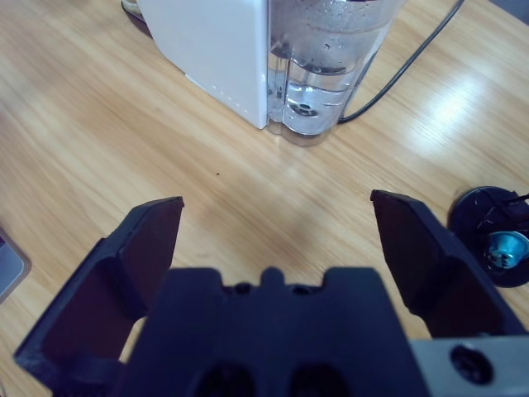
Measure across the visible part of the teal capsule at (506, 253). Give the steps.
True size ≈ 3.5 cm
Opposite edges: (506, 231), (506, 269)
Size in the image = 269 − 231 = 38 px
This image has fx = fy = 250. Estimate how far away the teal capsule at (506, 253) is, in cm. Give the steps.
Depth = focal length × true size ÷ size in the image = 250 × 3.5 ÷ 38 = 23.0 cm
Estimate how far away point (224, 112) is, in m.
0.299
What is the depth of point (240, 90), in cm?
25.1
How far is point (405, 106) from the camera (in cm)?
30.8
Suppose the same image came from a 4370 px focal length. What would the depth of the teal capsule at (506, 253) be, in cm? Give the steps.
Depth = focal length × true size ÷ size in the image = 4370 × 3.5 ÷ 38 = 402.5 cm
